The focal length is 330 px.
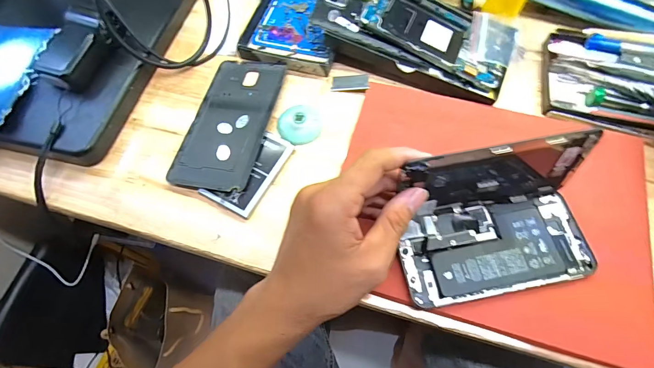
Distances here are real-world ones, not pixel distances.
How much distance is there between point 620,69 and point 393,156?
281 mm

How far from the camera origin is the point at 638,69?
0.318m

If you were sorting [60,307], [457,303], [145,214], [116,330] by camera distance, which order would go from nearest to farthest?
[457,303] → [145,214] → [116,330] → [60,307]

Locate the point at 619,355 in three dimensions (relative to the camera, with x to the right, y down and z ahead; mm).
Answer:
(198, 116, 227)

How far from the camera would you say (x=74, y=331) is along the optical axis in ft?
2.484

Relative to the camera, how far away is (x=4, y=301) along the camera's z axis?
678 mm

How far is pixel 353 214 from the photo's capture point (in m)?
0.193

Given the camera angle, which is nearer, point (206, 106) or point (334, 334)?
point (206, 106)

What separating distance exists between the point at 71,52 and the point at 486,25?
15.83 inches

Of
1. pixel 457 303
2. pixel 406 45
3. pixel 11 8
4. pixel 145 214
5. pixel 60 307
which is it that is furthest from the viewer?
pixel 60 307

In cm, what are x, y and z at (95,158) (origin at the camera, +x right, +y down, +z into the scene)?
(-21.3, -2.3, 30.8)

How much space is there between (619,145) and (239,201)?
0.328m

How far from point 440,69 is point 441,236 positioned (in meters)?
0.171

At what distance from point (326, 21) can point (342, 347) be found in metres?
0.744

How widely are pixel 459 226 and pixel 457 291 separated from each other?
0.049 metres

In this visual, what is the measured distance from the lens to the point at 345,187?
194 mm

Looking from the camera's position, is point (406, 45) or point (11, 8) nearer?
point (406, 45)

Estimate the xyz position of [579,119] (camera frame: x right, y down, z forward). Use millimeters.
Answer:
(229, -59, 304)

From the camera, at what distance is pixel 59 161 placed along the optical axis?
1.024 ft

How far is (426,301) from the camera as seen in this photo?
243 mm

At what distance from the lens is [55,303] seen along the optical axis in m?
0.718

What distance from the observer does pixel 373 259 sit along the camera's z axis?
0.204 metres
